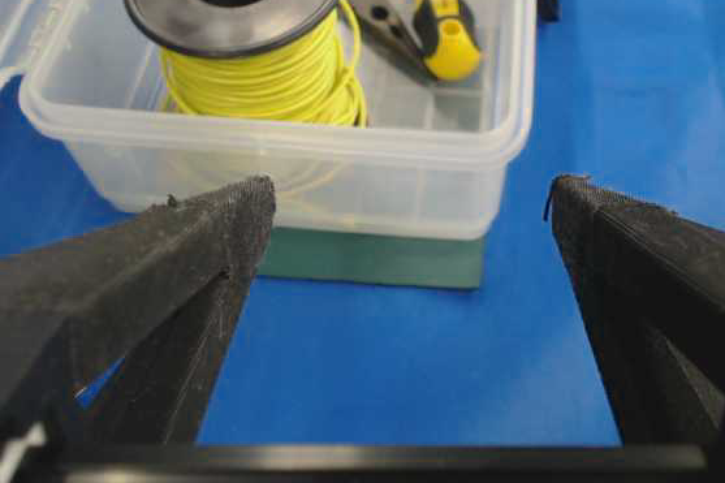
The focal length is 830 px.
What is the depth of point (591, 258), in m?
0.14
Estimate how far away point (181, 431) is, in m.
0.12
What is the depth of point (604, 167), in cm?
35.8
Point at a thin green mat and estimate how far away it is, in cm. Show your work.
Position in the image: (371, 257)
Opposite edges: (371, 285), (373, 235)
Apparent size = sqrt((373 - 371)^2 + (285 - 235)^2) = 50 px
Real size: about 2.1 cm
Depth = focal length * real size / apparent size = 830 * 2.1 / 50 = 34.9 cm
